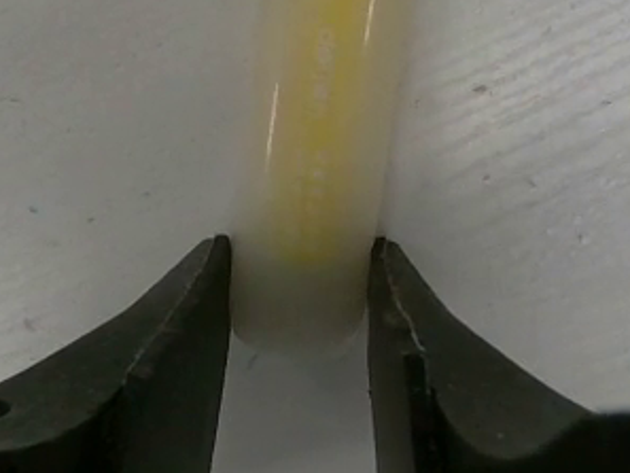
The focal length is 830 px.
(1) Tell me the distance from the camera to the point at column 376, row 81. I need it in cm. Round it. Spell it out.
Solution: Twelve centimetres.
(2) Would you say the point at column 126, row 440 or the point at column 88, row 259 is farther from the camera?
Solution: The point at column 88, row 259.
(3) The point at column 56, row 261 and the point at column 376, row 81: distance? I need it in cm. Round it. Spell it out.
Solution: Seven centimetres.
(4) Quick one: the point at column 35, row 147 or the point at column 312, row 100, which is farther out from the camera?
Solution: The point at column 35, row 147.
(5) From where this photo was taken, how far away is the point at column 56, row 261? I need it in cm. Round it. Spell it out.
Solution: Fifteen centimetres.
